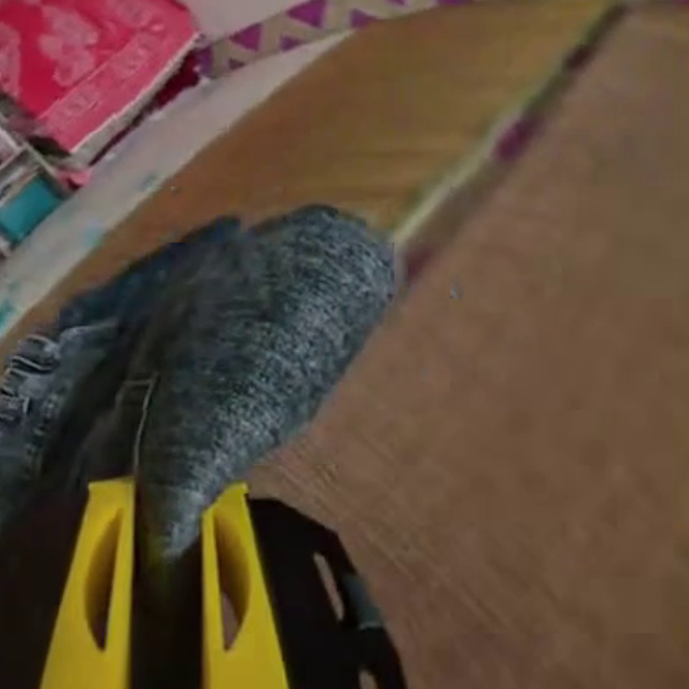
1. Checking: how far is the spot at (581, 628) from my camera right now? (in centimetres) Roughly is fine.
20 centimetres
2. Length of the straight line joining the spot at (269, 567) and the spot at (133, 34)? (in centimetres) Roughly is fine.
290 centimetres
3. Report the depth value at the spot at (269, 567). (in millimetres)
82 millimetres
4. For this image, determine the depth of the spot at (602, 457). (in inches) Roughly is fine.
11 inches
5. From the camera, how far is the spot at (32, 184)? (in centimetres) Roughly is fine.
247 centimetres
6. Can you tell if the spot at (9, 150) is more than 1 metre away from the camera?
yes
